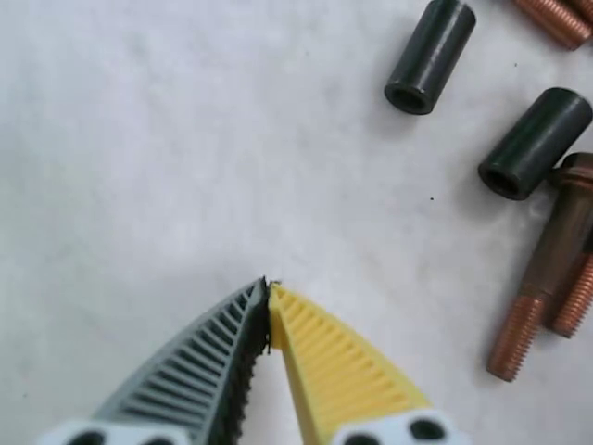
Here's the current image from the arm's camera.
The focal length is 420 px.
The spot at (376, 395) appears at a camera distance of 8.9 centimeters.
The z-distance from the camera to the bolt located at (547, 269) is 13.4 centimeters.
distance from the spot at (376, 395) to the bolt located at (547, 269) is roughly 8.1 centimeters
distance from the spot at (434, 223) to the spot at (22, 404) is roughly 15.7 centimeters
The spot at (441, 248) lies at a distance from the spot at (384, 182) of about 3.0 centimeters.
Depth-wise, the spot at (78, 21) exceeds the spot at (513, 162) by 3.6 centimeters.
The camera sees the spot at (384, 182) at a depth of 14.8 centimeters.
